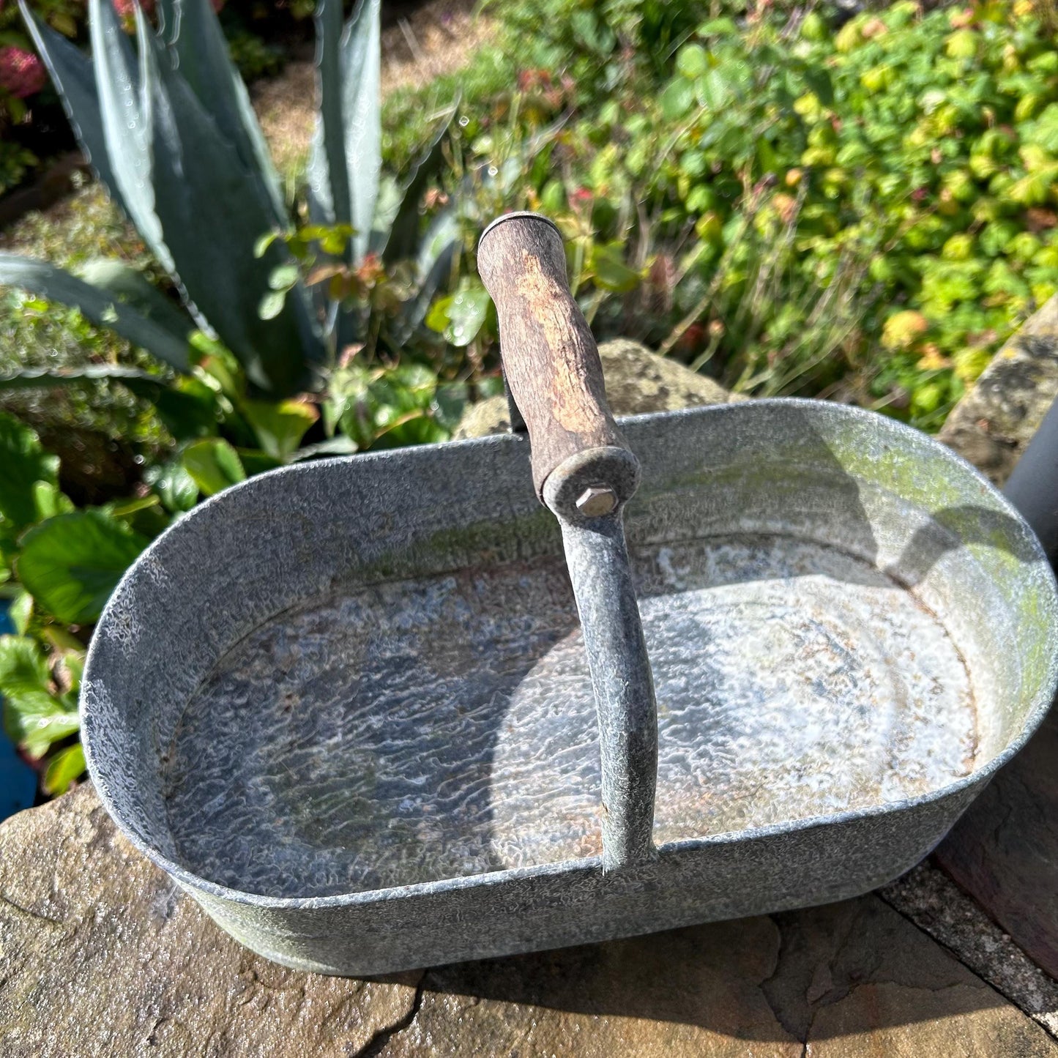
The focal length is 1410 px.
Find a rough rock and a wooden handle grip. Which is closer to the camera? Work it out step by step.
Rough rock: at (623, 389), depth ~ 78.2 cm
Wooden handle grip: at (551, 354), depth ~ 52.1 cm
Compare the depths: 52.1 < 78.2
Closer to the camera: wooden handle grip
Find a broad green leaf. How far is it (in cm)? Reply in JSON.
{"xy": [76, 563], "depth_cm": 71.6}
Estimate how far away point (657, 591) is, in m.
0.721
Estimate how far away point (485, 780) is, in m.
0.649
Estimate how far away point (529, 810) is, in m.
0.637
